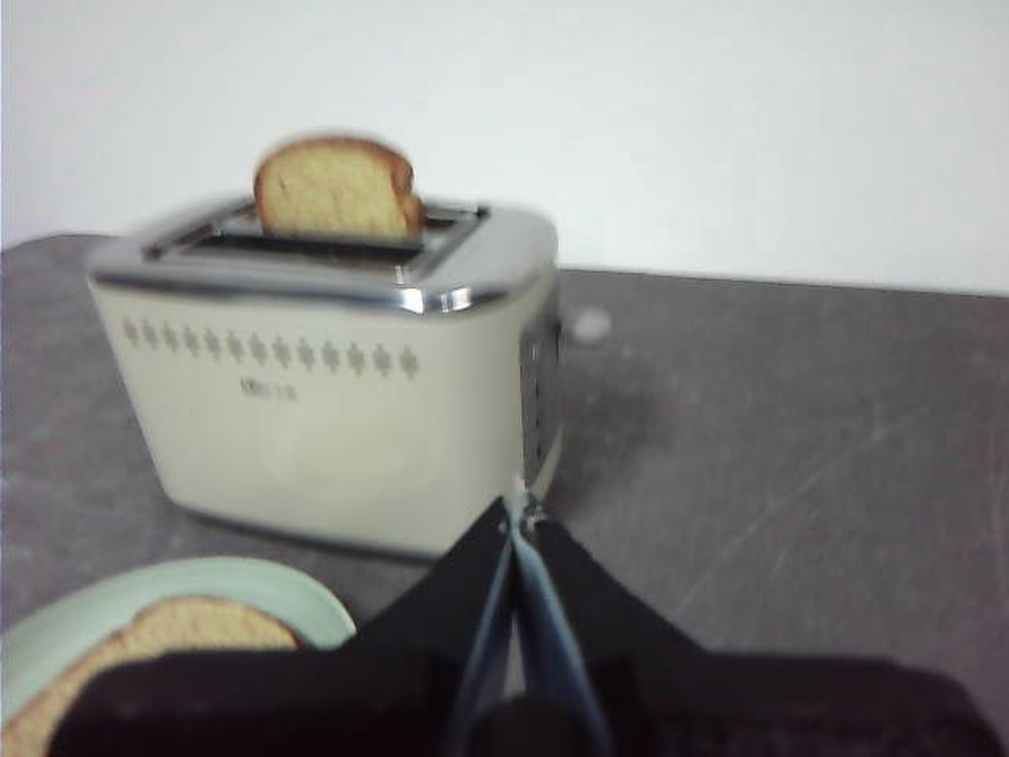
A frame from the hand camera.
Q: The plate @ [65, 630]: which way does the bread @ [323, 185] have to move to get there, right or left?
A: left
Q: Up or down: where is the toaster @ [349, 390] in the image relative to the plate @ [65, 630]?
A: up
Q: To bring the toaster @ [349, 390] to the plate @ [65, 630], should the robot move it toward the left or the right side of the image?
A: left
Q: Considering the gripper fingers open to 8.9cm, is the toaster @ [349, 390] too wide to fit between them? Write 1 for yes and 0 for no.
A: 1
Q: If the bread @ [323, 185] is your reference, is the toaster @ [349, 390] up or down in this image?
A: down
